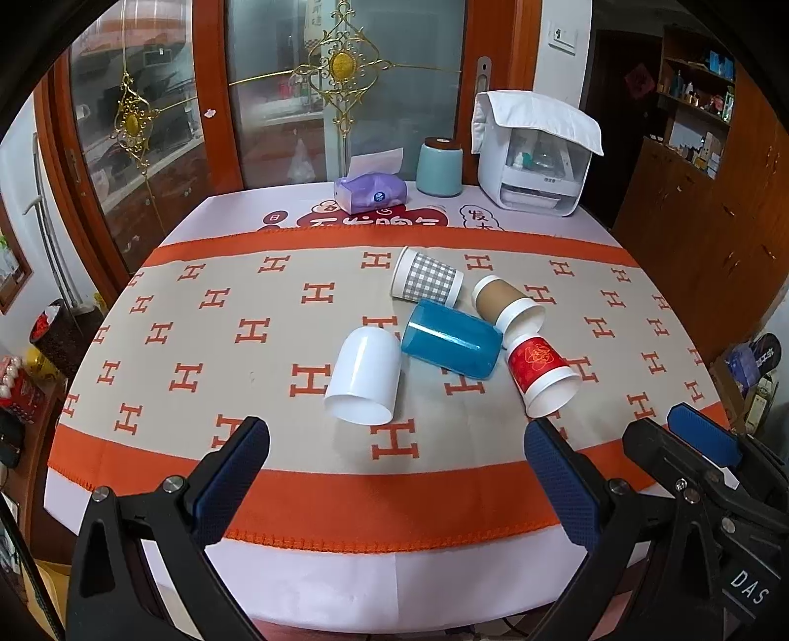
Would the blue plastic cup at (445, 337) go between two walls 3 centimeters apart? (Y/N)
N
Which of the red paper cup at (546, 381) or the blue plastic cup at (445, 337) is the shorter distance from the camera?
The red paper cup
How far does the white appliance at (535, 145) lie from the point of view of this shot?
54.0 centimeters
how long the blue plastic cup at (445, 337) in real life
10.1 centimeters
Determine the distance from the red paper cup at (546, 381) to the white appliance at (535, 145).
57.8 centimeters
